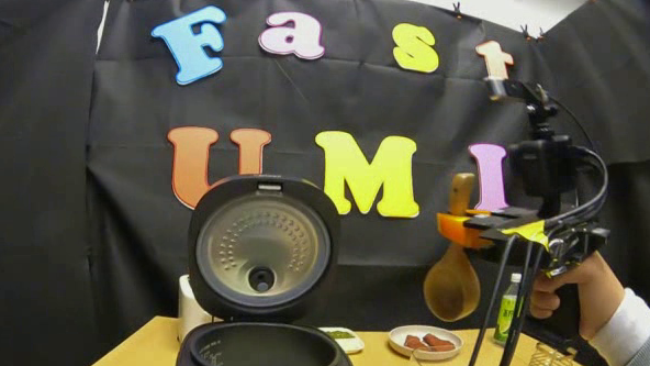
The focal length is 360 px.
Estimate the camera's range to the small plate seen at (424, 342). 31.2 inches.
How far away does pixel (156, 352) sit from the point where this was shot? 23.5 inches.
distance the small plate seen at (424, 342) and pixel (156, 352) 25.8 inches.
ok so pixel (323, 247) and pixel (222, 123), which one is further away from the camera in this shot Pixel (222, 123).
In this picture, how far from the camera is pixel (417, 81)? 47.6 inches.
Who's closer to the camera, pixel (250, 288) or pixel (188, 130)? Pixel (250, 288).
How far does pixel (250, 288) sit from pixel (417, 81)? 41.0 inches.
